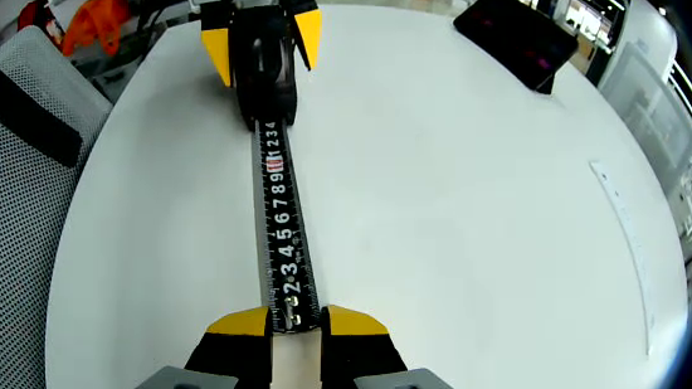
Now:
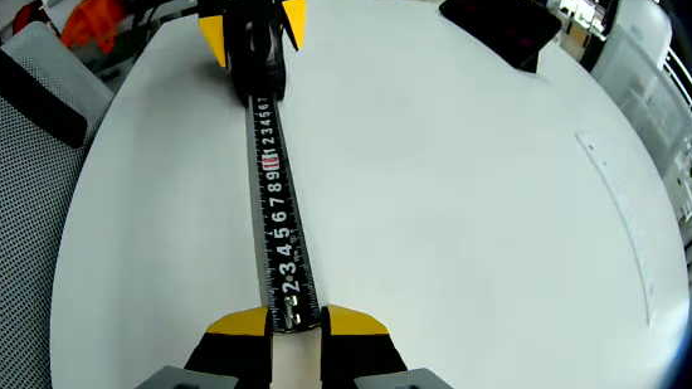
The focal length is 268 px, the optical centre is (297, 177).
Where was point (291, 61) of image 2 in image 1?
[302, 81]
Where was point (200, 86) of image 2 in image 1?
[203, 101]
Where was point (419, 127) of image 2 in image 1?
[438, 160]
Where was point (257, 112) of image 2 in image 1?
[264, 138]
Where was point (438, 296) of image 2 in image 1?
[450, 347]
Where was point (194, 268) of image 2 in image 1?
[194, 314]
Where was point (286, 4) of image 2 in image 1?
[299, 18]
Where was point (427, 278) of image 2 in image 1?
[440, 329]
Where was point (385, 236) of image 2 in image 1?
[400, 285]
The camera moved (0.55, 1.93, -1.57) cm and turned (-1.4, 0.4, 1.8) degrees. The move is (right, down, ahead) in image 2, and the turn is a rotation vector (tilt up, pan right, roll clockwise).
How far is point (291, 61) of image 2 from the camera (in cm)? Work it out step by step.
In image 1: (302, 81)
Lens distortion: too large to triangulate
Depth ≈ 25.9 cm
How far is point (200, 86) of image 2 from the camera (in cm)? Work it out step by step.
In image 1: (203, 101)
Lens distortion: too large to triangulate
Depth ≈ 24.6 cm
